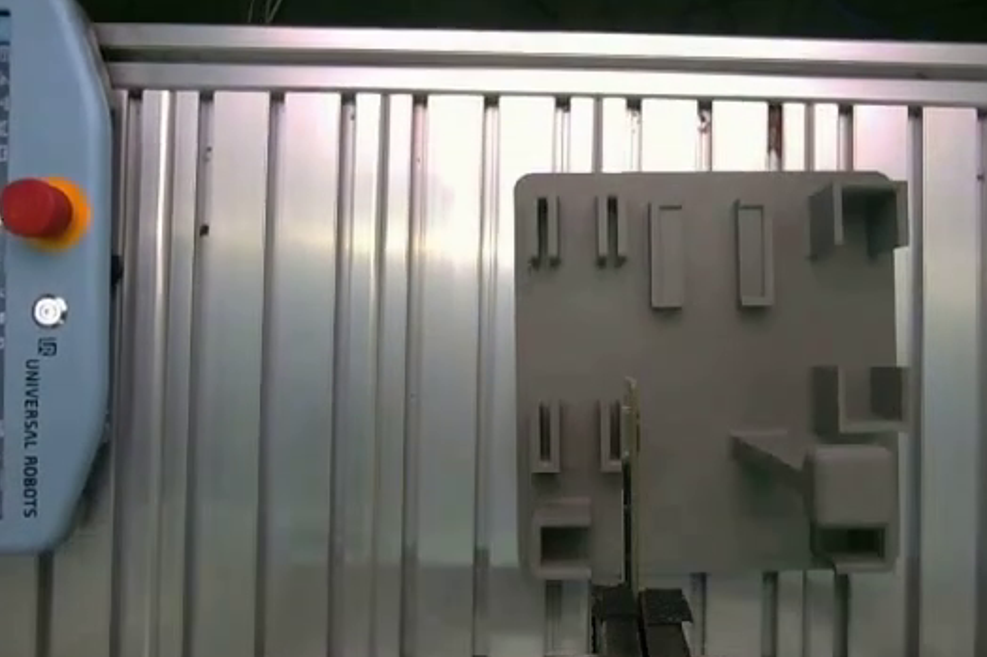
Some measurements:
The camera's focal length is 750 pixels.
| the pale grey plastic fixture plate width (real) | 198 millimetres. |
